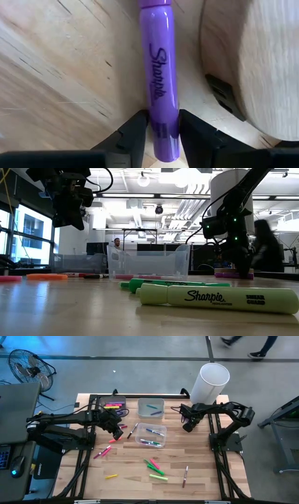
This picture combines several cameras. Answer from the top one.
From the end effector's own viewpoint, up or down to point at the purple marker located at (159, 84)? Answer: Up.
